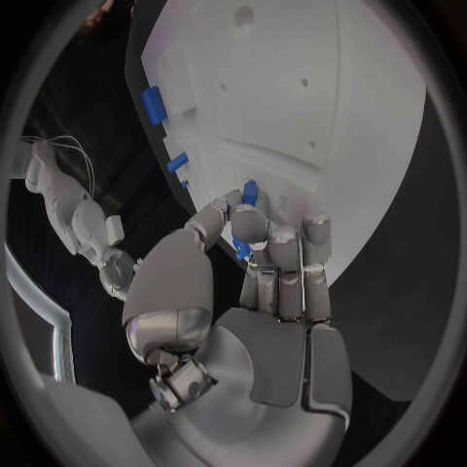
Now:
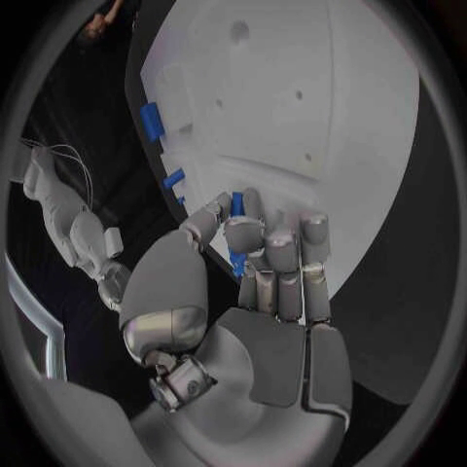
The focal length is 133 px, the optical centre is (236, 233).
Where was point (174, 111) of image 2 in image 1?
[177, 95]
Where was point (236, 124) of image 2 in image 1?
[241, 109]
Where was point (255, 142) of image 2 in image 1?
[259, 128]
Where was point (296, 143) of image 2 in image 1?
[300, 131]
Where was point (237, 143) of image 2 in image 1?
[242, 128]
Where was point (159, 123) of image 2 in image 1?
[161, 107]
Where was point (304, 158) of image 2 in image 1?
[308, 145]
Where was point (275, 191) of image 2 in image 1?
[279, 176]
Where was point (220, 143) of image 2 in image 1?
[224, 127]
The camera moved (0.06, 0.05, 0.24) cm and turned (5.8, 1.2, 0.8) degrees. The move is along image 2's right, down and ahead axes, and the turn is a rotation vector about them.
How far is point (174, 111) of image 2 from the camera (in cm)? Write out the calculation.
Match in image 1: (177, 95)
Lens distortion: too large to triangulate
Estimated depth: about 12.0 cm
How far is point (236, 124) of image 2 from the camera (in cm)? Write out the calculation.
Match in image 1: (241, 109)
Lens distortion: too large to triangulate
Estimated depth: about 9.4 cm
